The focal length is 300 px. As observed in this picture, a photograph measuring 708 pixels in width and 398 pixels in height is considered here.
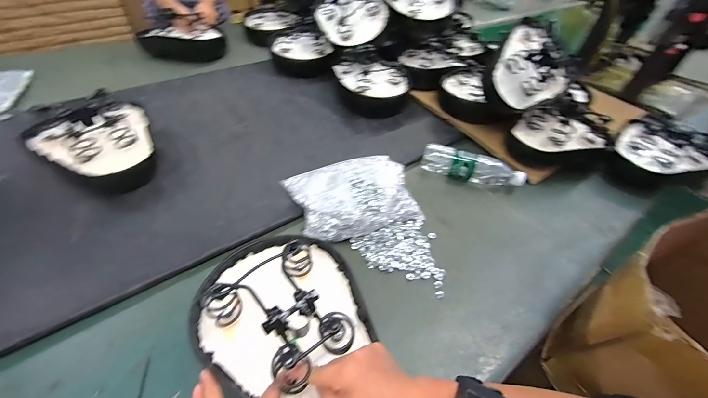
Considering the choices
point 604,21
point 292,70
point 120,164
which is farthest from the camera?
point 604,21

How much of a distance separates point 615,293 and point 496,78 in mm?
492

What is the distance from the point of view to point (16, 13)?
1.46m

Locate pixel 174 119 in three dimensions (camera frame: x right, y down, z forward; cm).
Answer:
(-45.5, -20.1, 76.3)

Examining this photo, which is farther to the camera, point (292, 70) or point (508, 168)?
point (292, 70)

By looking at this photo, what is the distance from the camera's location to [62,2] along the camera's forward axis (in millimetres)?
1555

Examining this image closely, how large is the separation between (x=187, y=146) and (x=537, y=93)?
83.0cm

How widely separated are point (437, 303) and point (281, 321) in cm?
28.0

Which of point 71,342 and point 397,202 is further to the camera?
point 397,202

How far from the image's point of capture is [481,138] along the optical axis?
78.8 cm

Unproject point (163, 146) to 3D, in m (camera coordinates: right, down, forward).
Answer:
(-0.438, -0.120, 0.693)

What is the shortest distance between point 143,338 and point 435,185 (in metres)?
0.61

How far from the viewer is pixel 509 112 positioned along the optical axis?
71.9 cm

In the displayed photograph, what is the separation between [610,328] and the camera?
1.588ft

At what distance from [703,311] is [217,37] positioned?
167.8 cm

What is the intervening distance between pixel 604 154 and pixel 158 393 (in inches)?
38.96

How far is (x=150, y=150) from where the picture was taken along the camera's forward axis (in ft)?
2.02

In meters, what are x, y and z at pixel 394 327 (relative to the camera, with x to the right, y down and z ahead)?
(0.063, 0.201, 0.469)

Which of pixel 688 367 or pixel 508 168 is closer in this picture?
pixel 688 367

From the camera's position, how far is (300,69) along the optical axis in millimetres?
944

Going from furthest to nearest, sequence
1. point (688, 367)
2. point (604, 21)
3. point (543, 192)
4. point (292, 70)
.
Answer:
point (604, 21), point (292, 70), point (543, 192), point (688, 367)

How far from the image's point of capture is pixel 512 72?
0.71 meters

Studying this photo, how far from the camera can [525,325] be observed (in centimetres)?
49.2
